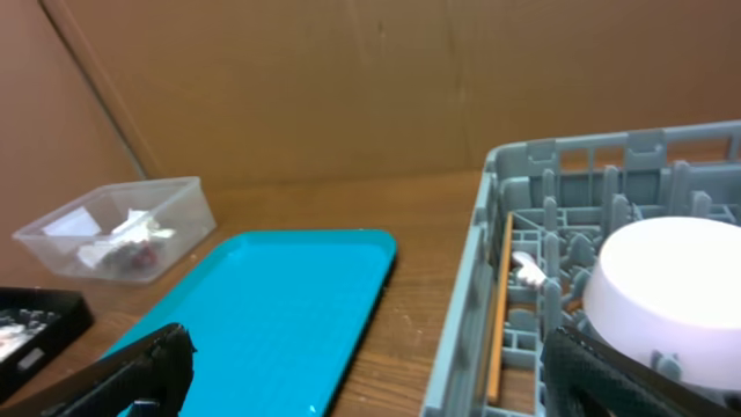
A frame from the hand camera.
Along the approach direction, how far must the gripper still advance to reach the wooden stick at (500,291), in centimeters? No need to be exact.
~22 centimeters
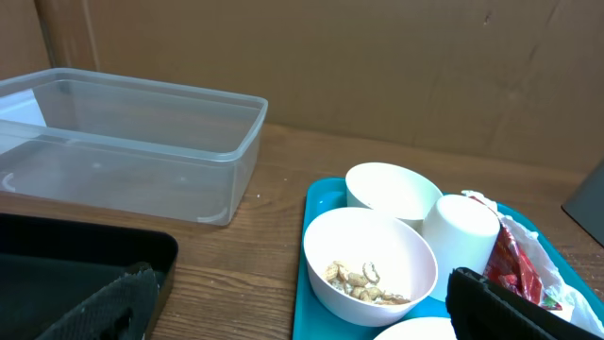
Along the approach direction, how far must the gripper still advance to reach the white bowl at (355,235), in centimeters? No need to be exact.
~18 centimeters
